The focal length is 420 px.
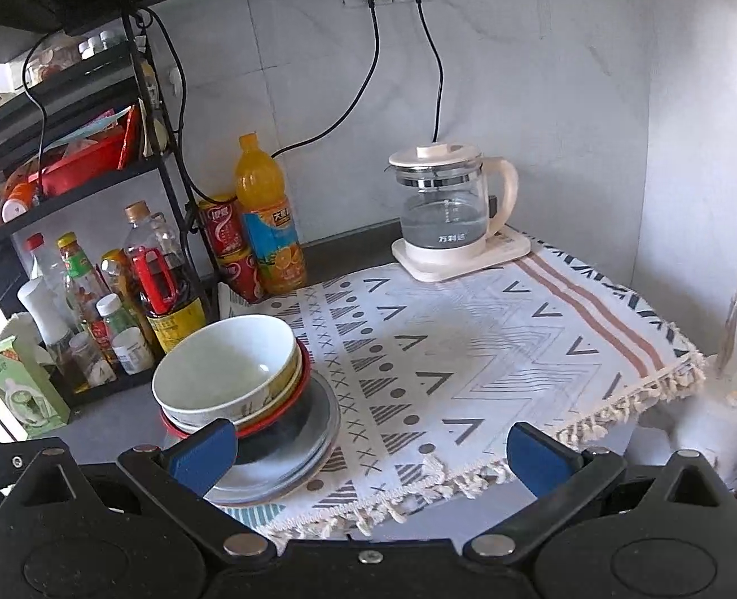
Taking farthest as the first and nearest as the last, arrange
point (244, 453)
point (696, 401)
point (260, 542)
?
point (696, 401) > point (244, 453) > point (260, 542)

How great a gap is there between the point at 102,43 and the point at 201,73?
0.640 feet

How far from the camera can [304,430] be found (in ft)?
1.318

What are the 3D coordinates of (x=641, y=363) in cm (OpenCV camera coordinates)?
(35.1, 7.7, 45.2)

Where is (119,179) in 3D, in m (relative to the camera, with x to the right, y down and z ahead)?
(-0.331, -0.164, 0.473)

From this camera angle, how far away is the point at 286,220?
683 mm

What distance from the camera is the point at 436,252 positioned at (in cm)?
67.4

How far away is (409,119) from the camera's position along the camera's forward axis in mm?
742

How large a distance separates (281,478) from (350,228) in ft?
1.804

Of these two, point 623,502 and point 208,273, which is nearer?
point 623,502

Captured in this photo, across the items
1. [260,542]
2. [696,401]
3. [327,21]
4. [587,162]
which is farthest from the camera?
[587,162]

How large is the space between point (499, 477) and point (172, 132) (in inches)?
26.80

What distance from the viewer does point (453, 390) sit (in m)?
0.482

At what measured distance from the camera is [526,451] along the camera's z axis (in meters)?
0.110

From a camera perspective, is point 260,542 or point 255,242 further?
point 255,242

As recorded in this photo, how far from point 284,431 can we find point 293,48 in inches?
23.82

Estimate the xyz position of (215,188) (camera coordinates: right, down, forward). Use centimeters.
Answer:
(-27.1, -19.9, 69.3)

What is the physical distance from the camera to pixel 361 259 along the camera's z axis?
785 mm

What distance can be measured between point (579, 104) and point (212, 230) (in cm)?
84.9

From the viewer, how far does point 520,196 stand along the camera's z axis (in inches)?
35.49

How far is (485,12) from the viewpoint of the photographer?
667 mm

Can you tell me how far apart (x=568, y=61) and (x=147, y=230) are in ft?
2.995
